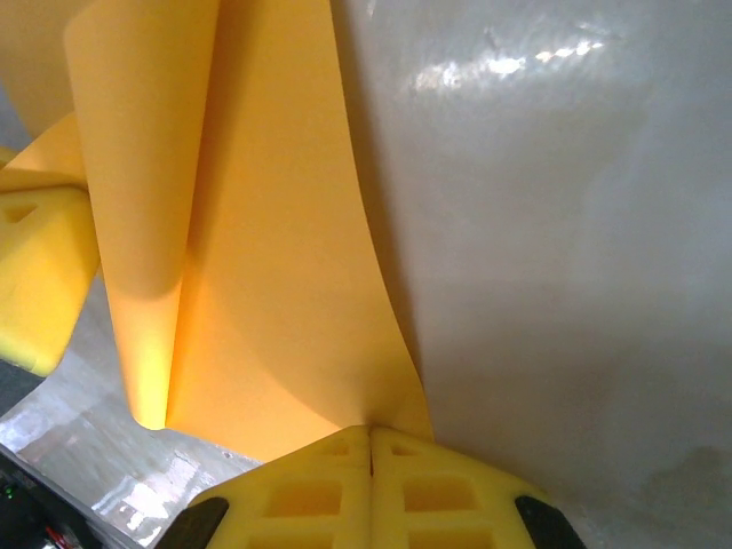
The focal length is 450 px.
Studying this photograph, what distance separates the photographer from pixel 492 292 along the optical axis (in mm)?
62

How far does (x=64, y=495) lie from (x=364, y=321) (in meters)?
0.409

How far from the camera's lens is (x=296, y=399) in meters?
0.099

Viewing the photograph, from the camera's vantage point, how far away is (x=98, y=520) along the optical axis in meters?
0.329

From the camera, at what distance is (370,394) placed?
0.086 meters

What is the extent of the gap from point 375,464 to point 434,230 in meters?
0.039

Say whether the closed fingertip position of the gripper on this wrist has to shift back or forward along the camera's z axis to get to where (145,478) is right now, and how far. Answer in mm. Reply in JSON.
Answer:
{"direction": "forward", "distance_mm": 109}

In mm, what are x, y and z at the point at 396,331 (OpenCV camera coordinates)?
(5, 9, 75)

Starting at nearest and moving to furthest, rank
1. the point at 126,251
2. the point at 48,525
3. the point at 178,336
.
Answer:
the point at 126,251 < the point at 178,336 < the point at 48,525

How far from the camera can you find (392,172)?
0.202 feet

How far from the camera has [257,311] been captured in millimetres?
90

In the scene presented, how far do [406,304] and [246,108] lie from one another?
0.038 metres

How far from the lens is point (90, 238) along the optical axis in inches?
3.93

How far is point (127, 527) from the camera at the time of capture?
0.917 feet

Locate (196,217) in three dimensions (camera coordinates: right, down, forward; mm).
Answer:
(-32, -12, 84)

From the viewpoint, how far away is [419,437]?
84mm

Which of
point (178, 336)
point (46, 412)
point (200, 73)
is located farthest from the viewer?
point (46, 412)

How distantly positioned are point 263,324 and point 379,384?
0.027 m

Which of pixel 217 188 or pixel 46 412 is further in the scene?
pixel 46 412

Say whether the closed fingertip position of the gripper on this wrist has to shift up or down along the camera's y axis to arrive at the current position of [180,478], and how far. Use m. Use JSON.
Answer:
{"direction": "down", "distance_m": 0.043}

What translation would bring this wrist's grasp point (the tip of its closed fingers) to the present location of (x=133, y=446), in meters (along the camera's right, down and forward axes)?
(-0.100, 0.036, 0.096)

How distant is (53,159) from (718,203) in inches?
4.45

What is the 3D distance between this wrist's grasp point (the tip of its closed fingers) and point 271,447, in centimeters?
3.5

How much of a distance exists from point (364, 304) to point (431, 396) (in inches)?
0.78

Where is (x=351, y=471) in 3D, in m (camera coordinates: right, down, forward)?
(-0.002, 0.030, 0.071)
